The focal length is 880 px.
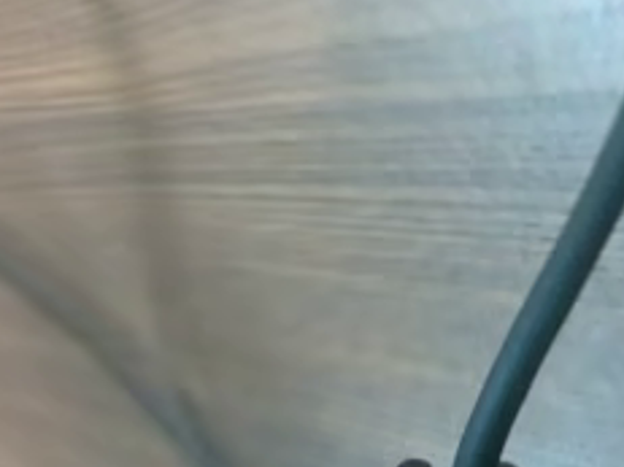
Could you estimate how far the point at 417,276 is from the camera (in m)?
0.145

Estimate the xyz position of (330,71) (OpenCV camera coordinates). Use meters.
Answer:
(0.004, -0.028, 0.151)

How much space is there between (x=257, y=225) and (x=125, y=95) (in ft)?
0.176

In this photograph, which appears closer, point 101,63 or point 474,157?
point 474,157

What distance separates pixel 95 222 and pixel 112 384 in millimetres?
46

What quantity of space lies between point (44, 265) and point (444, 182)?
0.166 m

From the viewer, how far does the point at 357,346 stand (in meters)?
0.162

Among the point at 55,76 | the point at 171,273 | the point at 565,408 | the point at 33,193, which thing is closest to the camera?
the point at 565,408

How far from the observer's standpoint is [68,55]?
22.7cm

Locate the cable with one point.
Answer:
(606, 211)

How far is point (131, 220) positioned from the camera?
0.221 m

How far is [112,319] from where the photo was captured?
241mm

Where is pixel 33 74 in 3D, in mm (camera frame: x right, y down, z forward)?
(-73, -43, 247)

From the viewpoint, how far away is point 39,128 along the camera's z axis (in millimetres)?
252

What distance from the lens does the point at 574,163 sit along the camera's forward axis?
115 mm

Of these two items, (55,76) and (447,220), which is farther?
(55,76)

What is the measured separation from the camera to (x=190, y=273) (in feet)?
0.669

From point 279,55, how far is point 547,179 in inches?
2.45
